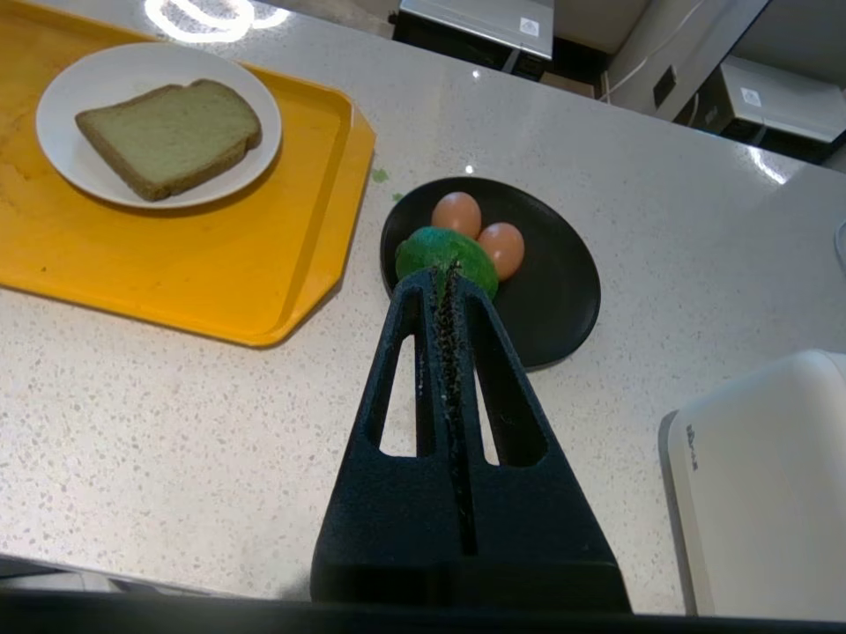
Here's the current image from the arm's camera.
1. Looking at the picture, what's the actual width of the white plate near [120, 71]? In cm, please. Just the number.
20.2
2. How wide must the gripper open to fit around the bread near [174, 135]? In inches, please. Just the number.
5.3
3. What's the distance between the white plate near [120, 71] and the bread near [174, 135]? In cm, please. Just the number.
10.0
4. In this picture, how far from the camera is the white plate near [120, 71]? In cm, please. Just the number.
51.6
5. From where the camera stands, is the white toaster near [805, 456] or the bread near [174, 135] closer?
white toaster
